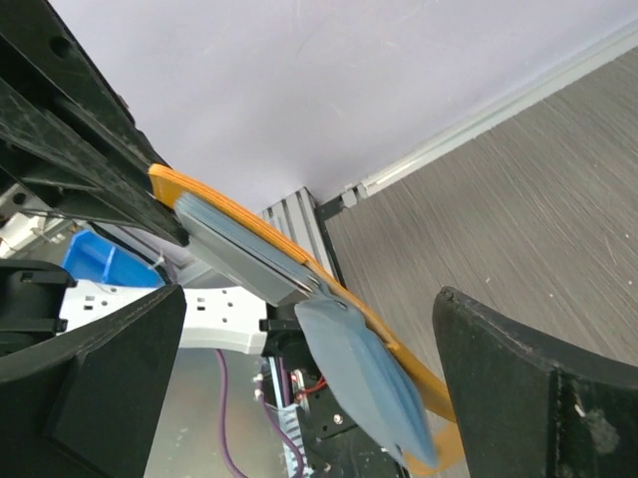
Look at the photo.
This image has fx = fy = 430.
Q: Along the viewing direction, how far away is pixel [462, 329]? (Unit: millimetres) No need to be exact. Tell me briefly.
A: Pixel [462, 329] lies at roughly 121 mm from the camera.
Q: Calculate the distance from pixel [109, 196] to pixel [583, 77]. (Unit: millimetres) No need to be exact. Tell me briefly.
A: Straight-line distance, pixel [109, 196] to pixel [583, 77]: 654 mm.
Q: Depth comparison between pixel [109, 196] and pixel [576, 44]: which is farther? Use a full sentence.
A: Between pixel [109, 196] and pixel [576, 44], the more distant from the lens is pixel [576, 44].
Q: How far off is pixel [536, 127] from whoever took this picture? (Unit: millimetres) No need to be exact. Tell me briefly.
A: Along the camera's viewing axis, pixel [536, 127] is 593 mm out.
Q: At what distance from the camera does pixel [27, 445] appear? (Unit: millimetres) No need to be exact. Tell me briefly.
A: The camera's distance to pixel [27, 445] comes out to 68 mm.
Q: How far is pixel [583, 77] from me, looking through this camera? (Unit: millimetres) No need to be exact. Tell me briefly.
A: The camera depth at pixel [583, 77] is 598 mm.
Q: Based on this photo, what's the distance between pixel [536, 127] and pixel [27, 445]? (Unit: millimetres) No need to be exact. Tell me briefly.
A: As the crow flies, pixel [536, 127] to pixel [27, 445] is 655 mm.
Q: Pixel [29, 74] — depth? (Unit: millimetres) No need to be exact. Use a full sentence.
A: The estimated depth of pixel [29, 74] from the camera is 155 mm.
